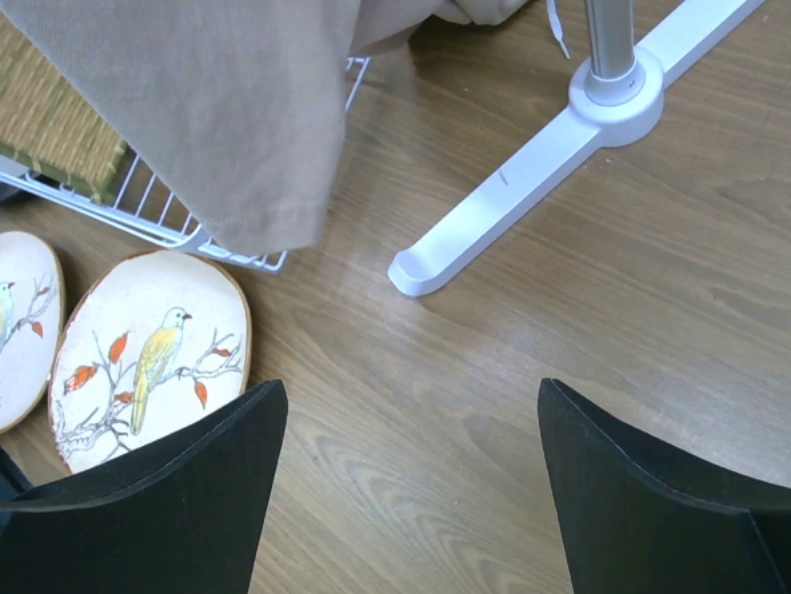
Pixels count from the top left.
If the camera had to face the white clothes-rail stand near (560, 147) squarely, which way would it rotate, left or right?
right
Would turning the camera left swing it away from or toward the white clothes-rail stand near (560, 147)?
away from
